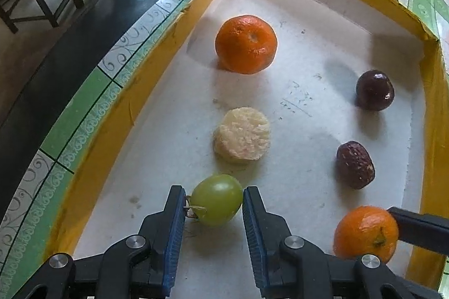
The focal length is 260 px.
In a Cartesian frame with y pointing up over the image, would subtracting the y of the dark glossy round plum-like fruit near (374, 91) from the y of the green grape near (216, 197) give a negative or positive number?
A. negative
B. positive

A

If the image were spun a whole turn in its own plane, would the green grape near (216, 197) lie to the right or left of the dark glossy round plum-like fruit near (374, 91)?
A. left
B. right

A

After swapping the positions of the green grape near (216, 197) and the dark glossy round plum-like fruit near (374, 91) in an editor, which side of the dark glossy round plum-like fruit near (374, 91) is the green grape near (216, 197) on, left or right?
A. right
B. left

A

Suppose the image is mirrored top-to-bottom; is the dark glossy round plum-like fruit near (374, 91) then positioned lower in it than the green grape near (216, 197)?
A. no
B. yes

B

